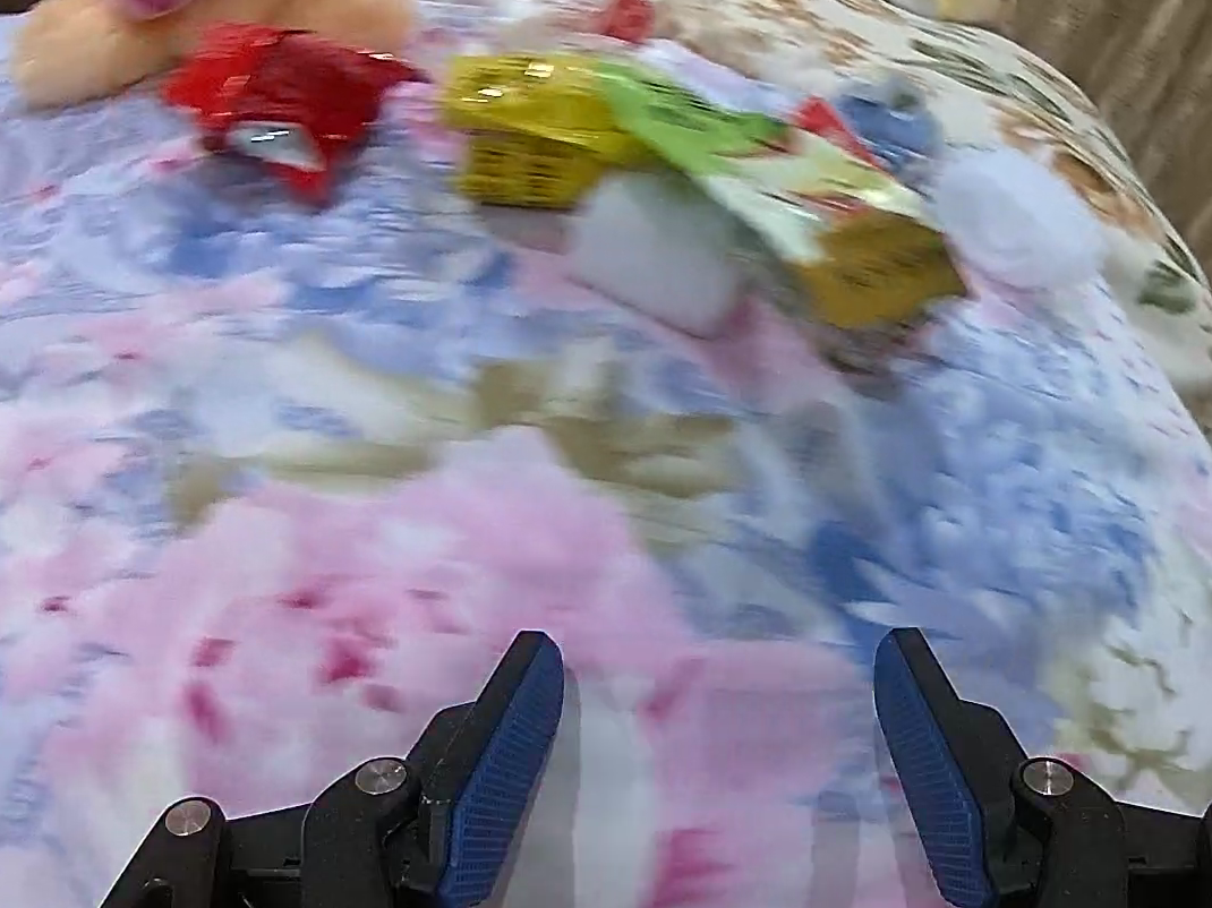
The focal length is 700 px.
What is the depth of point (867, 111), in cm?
30.0
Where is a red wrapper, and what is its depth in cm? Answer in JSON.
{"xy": [276, 96], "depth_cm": 16.1}
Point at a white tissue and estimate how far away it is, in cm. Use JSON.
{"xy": [647, 240], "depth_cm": 18.3}
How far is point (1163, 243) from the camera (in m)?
0.470
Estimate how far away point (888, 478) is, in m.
0.186
